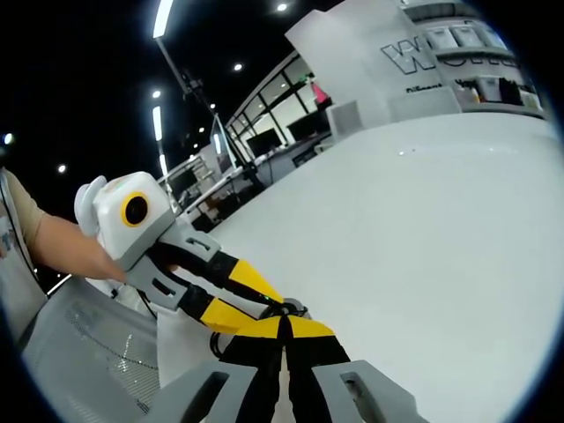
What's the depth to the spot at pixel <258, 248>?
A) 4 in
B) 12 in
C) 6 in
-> B) 12 in
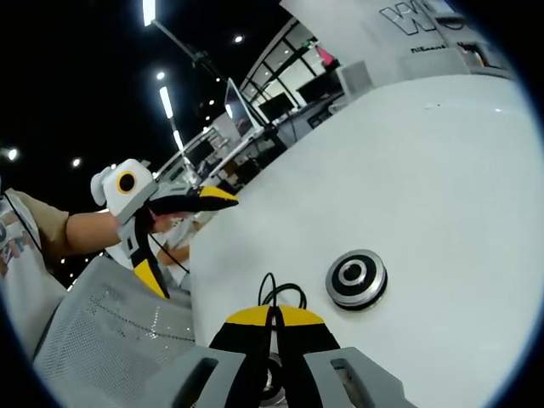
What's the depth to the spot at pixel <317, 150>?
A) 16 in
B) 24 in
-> A) 16 in
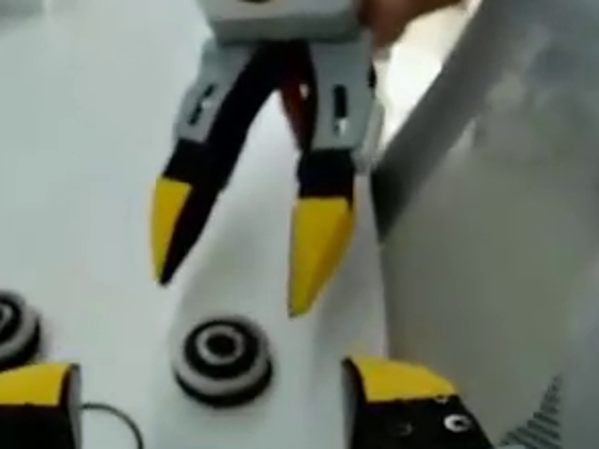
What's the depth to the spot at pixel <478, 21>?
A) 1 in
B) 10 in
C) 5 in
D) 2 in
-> B) 10 in
